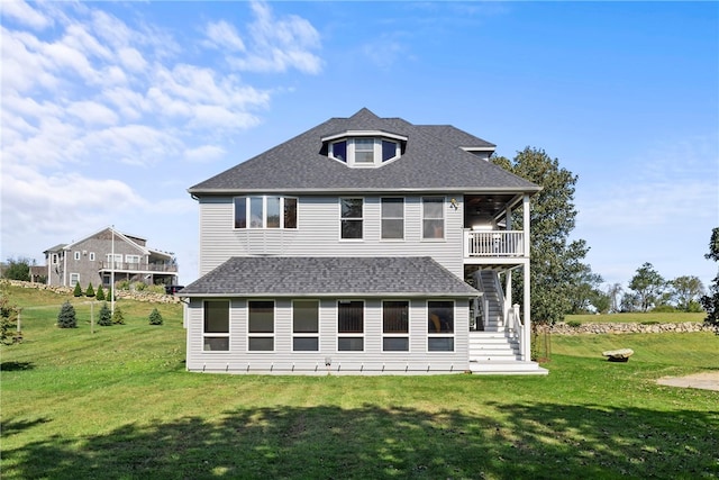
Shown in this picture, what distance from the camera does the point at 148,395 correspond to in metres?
14.7

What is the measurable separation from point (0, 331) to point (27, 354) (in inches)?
161

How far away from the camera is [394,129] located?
24375mm

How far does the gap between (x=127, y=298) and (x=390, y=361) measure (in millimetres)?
38566

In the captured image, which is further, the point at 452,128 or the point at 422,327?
the point at 452,128

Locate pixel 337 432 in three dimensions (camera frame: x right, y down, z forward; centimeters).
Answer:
(-42, 365, 1039)

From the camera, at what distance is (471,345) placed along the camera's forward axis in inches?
826

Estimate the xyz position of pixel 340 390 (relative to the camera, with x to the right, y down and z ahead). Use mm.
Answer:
(-535, 4343, 15766)

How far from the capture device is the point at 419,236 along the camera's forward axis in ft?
69.5

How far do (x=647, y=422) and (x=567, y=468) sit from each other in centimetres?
450

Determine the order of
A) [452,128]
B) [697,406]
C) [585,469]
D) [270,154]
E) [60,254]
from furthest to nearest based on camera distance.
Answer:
1. [60,254]
2. [452,128]
3. [270,154]
4. [697,406]
5. [585,469]

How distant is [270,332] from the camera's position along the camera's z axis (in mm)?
19781

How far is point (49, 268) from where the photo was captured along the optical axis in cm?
6762

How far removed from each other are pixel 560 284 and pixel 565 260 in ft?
5.08

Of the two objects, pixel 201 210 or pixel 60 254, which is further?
pixel 60 254

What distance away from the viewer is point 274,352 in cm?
1966

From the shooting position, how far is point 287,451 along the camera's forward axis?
9031 mm

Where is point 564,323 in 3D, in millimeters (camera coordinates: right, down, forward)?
(16636, 6746, 44344)

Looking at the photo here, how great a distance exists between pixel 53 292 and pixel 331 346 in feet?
142

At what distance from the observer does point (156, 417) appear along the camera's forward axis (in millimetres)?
11852

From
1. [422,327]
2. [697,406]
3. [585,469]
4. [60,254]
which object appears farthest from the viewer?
[60,254]

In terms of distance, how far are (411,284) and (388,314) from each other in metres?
1.37

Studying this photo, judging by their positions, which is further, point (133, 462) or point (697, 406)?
point (697, 406)
